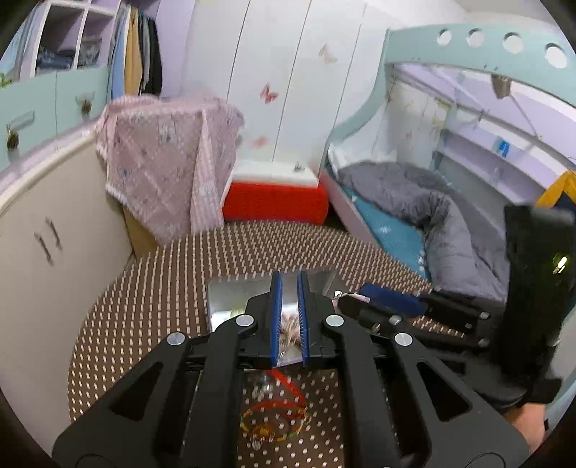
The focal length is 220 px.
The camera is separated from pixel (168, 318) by 21.3 centimeters.
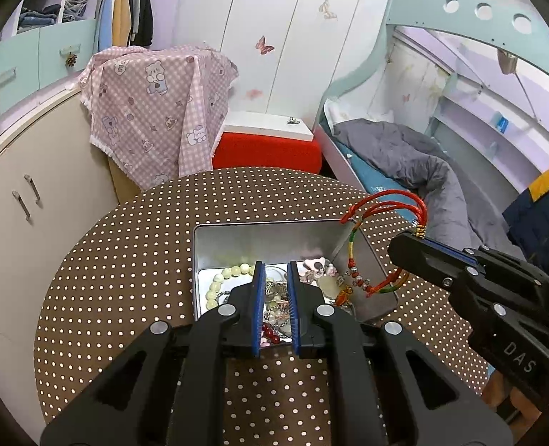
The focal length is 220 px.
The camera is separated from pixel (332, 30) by 99.5 centimeters.
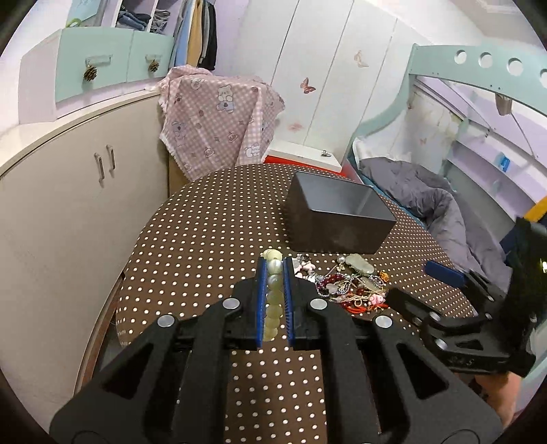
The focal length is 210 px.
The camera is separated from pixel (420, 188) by 113.4 centimeters.
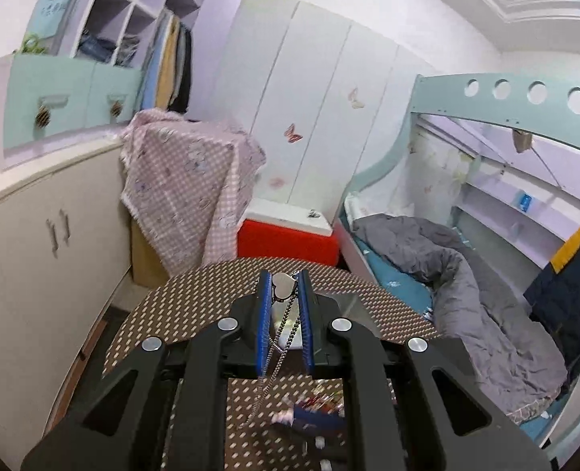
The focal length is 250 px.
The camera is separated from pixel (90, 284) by 70.7 centimeters.
